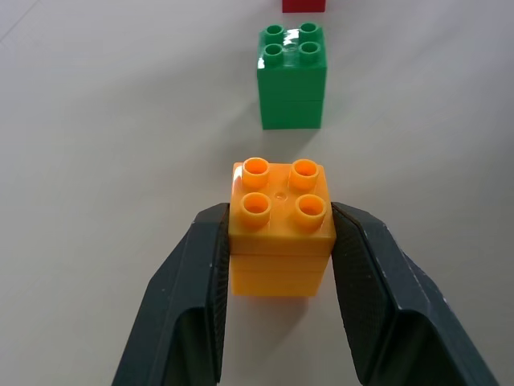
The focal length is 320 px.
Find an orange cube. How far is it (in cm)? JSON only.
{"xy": [281, 225], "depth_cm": 9.0}
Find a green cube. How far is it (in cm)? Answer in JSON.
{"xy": [291, 75], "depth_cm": 14.2}
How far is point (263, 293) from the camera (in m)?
0.116
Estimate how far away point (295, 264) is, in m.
0.098
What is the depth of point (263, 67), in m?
0.141
